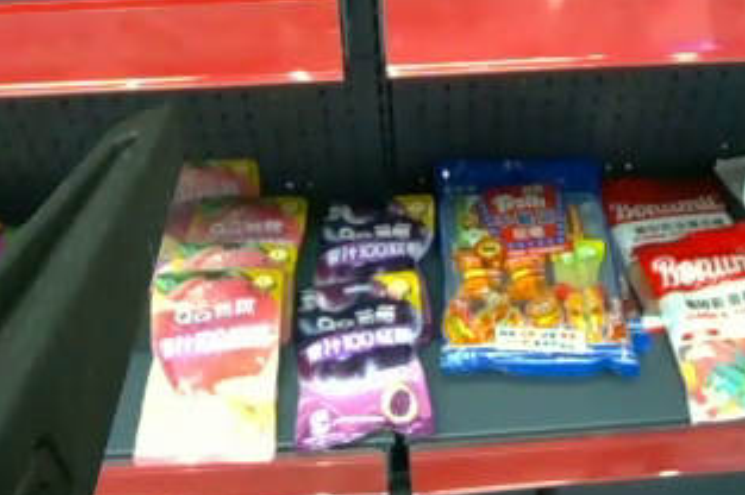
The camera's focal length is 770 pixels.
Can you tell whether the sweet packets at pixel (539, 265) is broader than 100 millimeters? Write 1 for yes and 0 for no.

1

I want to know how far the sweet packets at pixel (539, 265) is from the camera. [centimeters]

69.0 centimeters or so.

